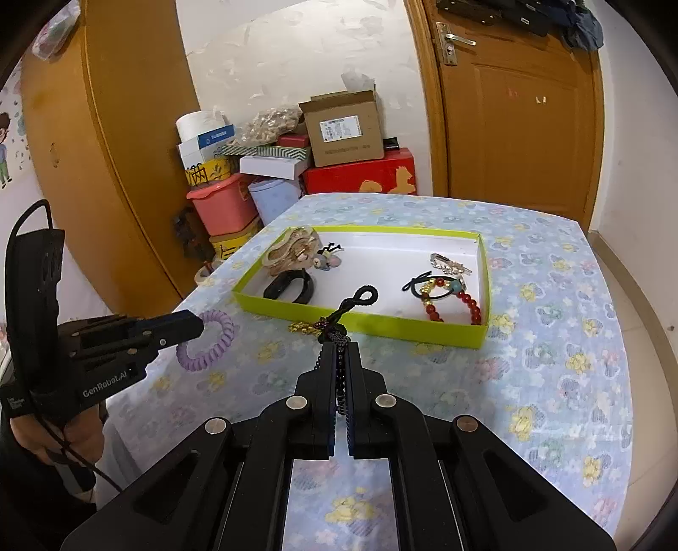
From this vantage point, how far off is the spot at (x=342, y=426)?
184 millimeters
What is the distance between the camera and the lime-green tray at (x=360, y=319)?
234 millimeters
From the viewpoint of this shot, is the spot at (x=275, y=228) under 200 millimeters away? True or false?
false
